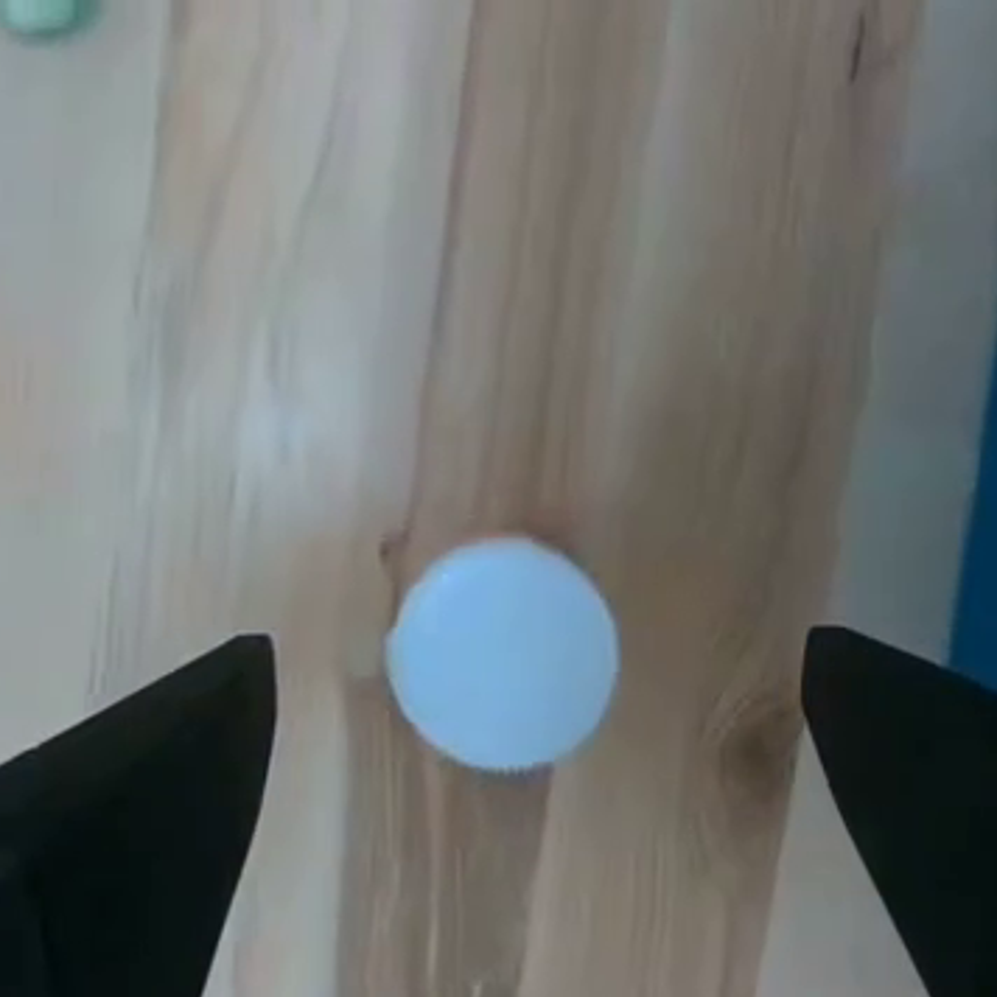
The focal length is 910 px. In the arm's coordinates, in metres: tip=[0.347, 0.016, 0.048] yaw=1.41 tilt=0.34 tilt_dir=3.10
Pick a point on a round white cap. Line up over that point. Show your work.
Round white cap: at (499, 651)
Where the gripper would land: (535, 670)
Gap right in the image ≈ -0.005 m
Gap up in the image ≈ 0.004 m
Image right, in the arm's axes = (cos(yaw), sin(yaw)) = (cos(1.41), sin(1.41)) = (0.160, 0.987)
Image up, in the arm's axes = (-sin(yaw), cos(yaw)) = (-0.987, 0.160)
Move = gap right * image right + gap up * image up = -0.005 * (0.160, 0.987) + 0.004 * (-0.987, 0.160) = (-0.005, -0.004) m
Target = tip + move = (0.347, 0.016) + (-0.005, -0.004) = (0.342, 0.012) m
Length of the move = sqrt((-0.005)^2 + (-0.004)^2) = 0.006 m
Already lined up (within 0.02 m)? 0.006 < 0.02, so yes
